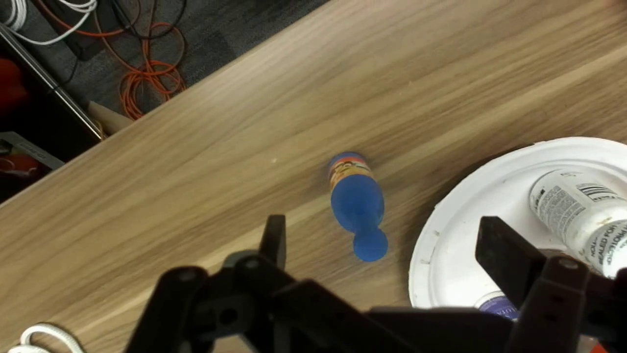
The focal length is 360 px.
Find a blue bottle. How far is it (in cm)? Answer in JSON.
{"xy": [357, 201], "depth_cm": 20.2}
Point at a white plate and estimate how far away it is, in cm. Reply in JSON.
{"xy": [455, 255], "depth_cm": 30.4}
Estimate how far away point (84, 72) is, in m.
1.278
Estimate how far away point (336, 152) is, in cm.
27.2
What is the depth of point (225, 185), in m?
0.281
